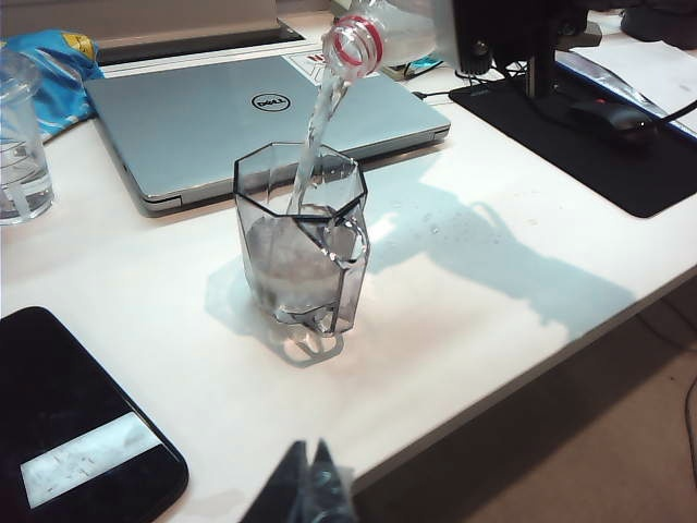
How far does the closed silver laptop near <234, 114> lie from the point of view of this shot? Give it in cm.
The camera is 49.7 cm from the closed silver laptop near <234, 114>.

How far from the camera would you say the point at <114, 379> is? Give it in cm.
Around 29.7 cm.

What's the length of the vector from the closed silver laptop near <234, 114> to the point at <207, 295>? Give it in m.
I get 0.226 m.

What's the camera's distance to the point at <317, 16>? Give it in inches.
The camera is 30.9 in from the point at <317, 16>.

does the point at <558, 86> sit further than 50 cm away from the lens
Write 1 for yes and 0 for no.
1

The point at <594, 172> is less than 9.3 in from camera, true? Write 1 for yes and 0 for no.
0

